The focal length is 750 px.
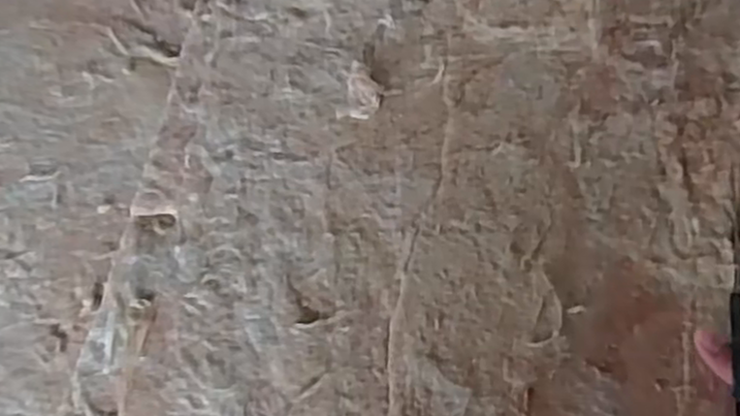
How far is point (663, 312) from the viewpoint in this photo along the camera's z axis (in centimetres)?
45.2

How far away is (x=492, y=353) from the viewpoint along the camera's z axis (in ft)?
1.578

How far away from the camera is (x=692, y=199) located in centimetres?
47.0

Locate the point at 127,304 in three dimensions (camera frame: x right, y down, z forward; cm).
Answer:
(-16.3, 6.9, 56.1)

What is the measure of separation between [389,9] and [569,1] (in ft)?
0.458

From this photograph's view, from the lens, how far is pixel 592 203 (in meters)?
0.501

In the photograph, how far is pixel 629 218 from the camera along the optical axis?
19.08 inches

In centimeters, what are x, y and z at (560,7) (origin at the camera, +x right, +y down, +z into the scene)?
(14.8, -15.3, 56.6)

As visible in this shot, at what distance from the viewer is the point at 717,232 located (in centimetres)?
45.2

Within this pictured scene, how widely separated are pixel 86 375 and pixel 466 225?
281 mm

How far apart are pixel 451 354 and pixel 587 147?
0.571ft

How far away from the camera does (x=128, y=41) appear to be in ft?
2.225

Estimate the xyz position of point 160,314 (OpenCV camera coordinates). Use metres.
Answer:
(-0.140, 0.075, 0.555)

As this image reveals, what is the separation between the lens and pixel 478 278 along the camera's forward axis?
1.665 feet

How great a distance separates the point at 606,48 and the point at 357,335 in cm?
27.7

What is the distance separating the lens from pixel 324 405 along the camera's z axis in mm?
507
